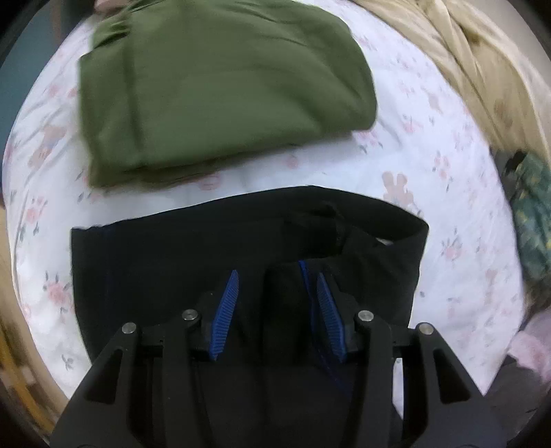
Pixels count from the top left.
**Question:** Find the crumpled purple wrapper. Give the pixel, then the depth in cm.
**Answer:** I can't see the crumpled purple wrapper here.

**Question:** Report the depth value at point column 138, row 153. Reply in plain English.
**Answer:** The z-distance from the camera to point column 138, row 153 is 11 cm.

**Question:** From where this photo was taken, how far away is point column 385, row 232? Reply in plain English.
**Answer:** The depth of point column 385, row 232 is 15 cm.

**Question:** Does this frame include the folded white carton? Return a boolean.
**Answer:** false

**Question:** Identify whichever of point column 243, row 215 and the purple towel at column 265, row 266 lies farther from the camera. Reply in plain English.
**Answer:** I'd need a view that shows the purple towel, and this one doesn't.

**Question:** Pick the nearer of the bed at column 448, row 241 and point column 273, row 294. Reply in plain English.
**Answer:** For the bed at column 448, row 241 versus point column 273, row 294, closer to the camera is point column 273, row 294.

